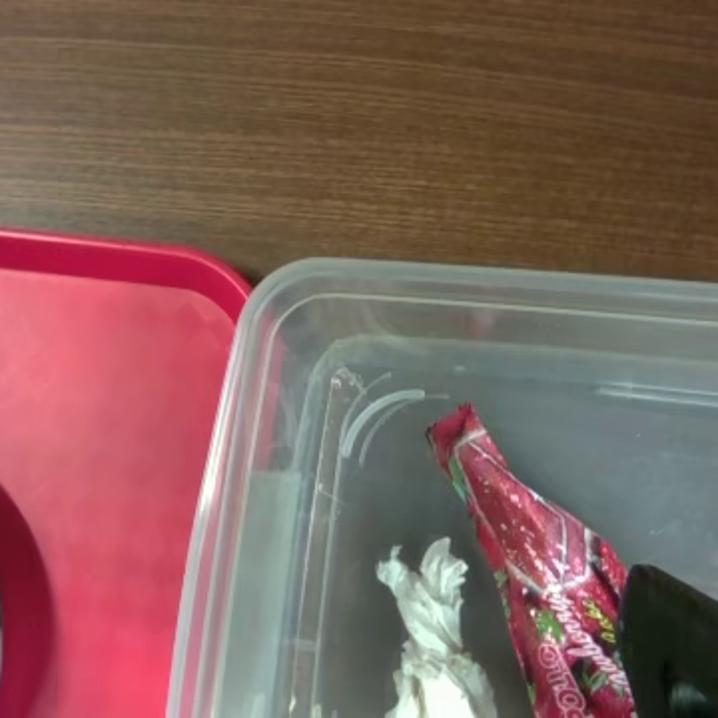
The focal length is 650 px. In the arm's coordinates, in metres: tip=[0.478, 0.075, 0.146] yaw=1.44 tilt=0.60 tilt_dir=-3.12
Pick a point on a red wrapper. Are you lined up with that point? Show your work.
Red wrapper: at (559, 569)
Spot straight below the gripper: (349, 516)
Gap right in the picture ≈ 0.070 m
Gap up in the picture ≈ -0.015 m
Picture right, in the arm's axes = (cos(yaw), sin(yaw)) = (cos(1.44), sin(1.44)) = (0.130, 0.991)
Picture up, in the arm's axes = (-sin(yaw), cos(yaw)) = (-0.991, 0.130)
Move = gap right · picture right + gap up · picture up = 0.070 · (0.130, 0.991) + (-0.015) · (-0.991, 0.130) = (0.024, 0.067) m
Target = tip + move = (0.478, 0.075) + (0.024, 0.067) = (0.502, 0.142) m
Length of the move = √(0.024² + 0.067²) = 0.071 m
Lined up (within 0.02 m)? 0.071 ≥ 0.02, so no
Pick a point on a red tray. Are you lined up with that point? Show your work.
Red tray: at (22, 350)
Spot straight below the gripper: (349, 516)
Gap right in the picture ≈ -0.137 m
Gap up in the picture ≈ 0.066 m
Picture right, in the arm's axes = (cos(yaw), sin(yaw)) = (cos(1.44), sin(1.44)) = (0.130, 0.991)
Picture up, in the arm's axes = (-sin(yaw), cos(yaw)) = (-0.991, 0.130)
Move = gap right · picture right + gap up · picture up = -0.137 · (0.130, 0.991) + 0.066 · (-0.991, 0.130) = (-0.083, -0.127) m
Target = tip + move = (0.478, 0.075) + (-0.083, -0.127) = (0.395, -0.052) m
Length of the move = √((-0.083)² + (-0.127)²) = 0.152 m
Lined up (within 0.02 m)? 0.152 ≥ 0.02, so no
